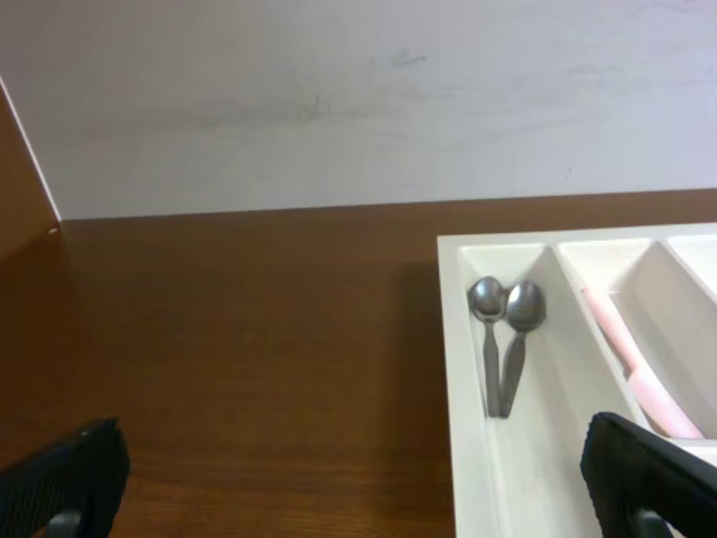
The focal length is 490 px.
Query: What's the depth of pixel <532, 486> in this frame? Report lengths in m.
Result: 0.264 m
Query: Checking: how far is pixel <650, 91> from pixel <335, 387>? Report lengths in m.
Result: 0.468 m
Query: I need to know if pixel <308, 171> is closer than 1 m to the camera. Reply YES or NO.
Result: YES
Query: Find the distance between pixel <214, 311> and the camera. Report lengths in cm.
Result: 45.1 cm
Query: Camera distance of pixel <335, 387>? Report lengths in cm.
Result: 34.7 cm
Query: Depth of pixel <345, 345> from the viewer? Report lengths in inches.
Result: 15.2 in
